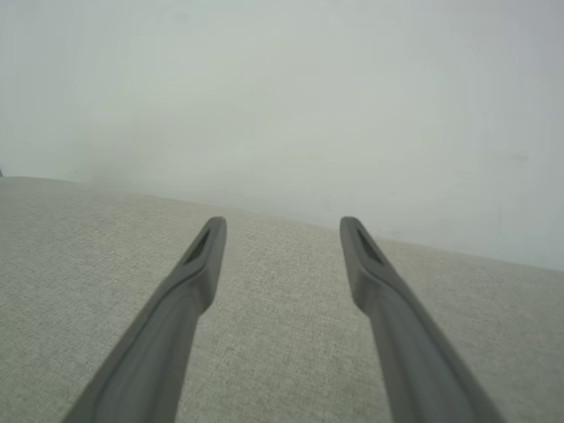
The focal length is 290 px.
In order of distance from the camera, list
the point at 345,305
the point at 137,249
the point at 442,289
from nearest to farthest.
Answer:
the point at 345,305 < the point at 442,289 < the point at 137,249

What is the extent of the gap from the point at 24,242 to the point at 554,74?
657 mm

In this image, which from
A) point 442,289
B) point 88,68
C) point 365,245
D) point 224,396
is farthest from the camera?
point 88,68

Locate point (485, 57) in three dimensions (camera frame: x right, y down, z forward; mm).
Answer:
(271, -205, 373)

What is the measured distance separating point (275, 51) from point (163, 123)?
0.270 m

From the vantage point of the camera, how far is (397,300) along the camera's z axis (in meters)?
0.072

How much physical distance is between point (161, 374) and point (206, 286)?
0.027 metres

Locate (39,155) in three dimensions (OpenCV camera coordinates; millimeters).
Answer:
(-645, -150, 745)

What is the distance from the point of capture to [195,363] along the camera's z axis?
0.175 m

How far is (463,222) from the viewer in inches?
18.60

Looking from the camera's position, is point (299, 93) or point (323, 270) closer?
point (323, 270)

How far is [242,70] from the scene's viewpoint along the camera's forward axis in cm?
48.3

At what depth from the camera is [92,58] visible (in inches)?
22.29

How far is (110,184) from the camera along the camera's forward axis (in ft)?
2.281

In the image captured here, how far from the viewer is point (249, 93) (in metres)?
0.496

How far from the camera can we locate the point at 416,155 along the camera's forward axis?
453 millimetres

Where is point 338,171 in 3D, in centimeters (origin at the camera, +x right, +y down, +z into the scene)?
(9.9, -7.0, 50.3)

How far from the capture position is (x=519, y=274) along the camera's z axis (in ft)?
0.912

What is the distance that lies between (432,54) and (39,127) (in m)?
0.869

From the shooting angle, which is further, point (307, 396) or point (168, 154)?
point (168, 154)

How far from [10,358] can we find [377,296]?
231 millimetres

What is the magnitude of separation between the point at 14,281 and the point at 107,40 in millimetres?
506

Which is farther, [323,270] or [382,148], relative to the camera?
[382,148]
